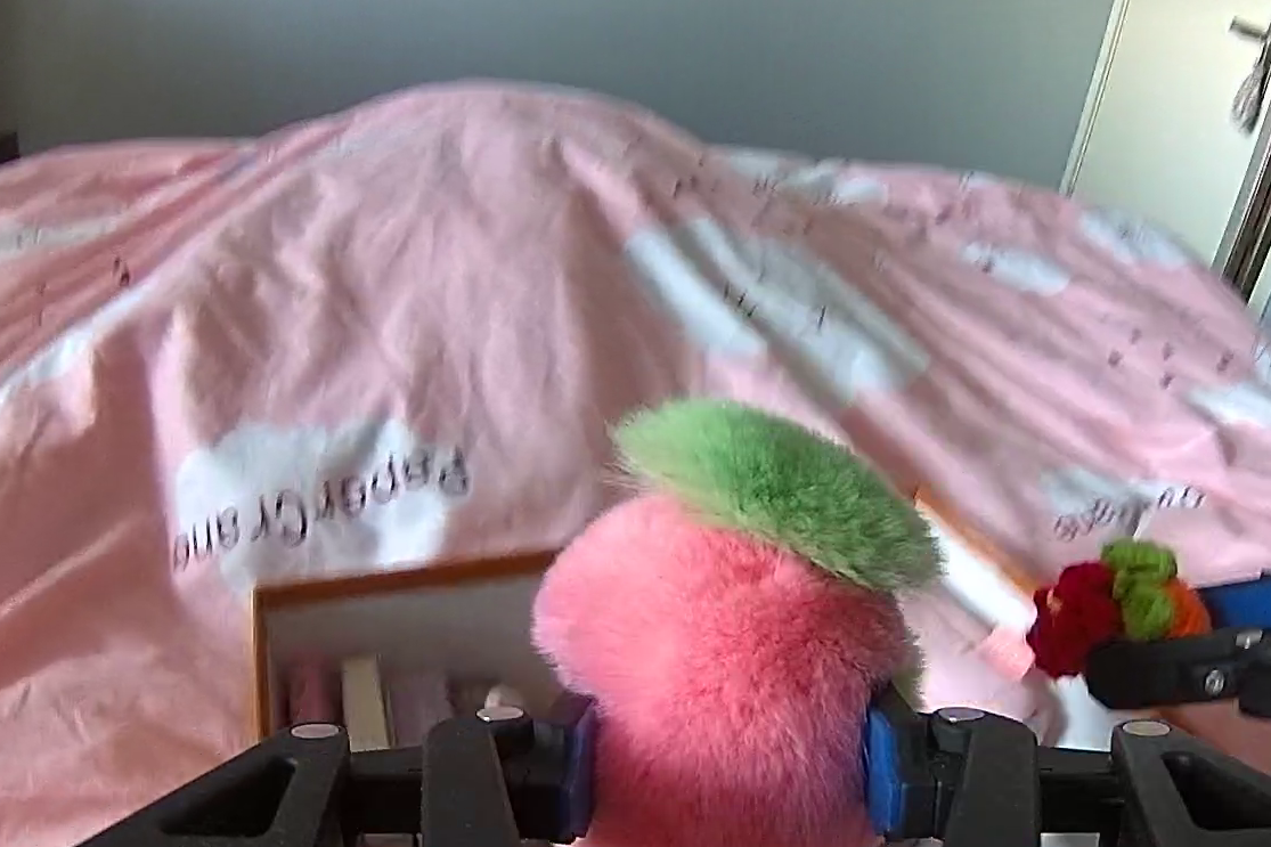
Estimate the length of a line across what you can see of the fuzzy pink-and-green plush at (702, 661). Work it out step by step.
Actual size ≈ 5.1 cm
Edges: (534, 623), (868, 700)
Size in pixels = √((868 - 534)² + (700 - 623)²) = 343 px
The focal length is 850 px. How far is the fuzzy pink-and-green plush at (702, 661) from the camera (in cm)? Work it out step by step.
Depth = focal length · actual size / size in pixels = 850 · 5.1 / 343 = 12.6 cm
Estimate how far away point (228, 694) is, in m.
0.332
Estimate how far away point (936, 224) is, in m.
1.056
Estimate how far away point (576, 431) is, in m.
0.462
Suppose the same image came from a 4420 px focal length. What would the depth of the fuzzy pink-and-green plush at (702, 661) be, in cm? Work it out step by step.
Depth = focal length · actual size / size in pixels = 4420 · 5.1 / 343 = 65.7 cm
